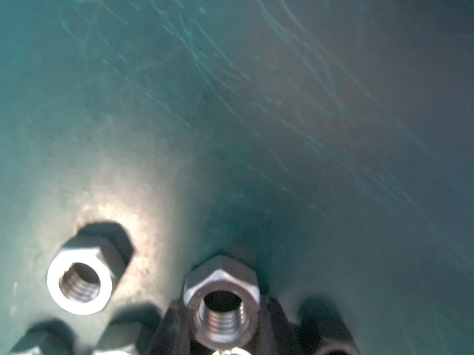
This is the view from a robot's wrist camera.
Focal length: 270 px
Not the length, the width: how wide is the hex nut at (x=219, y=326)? 2.3 cm
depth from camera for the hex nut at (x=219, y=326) 9.0 cm
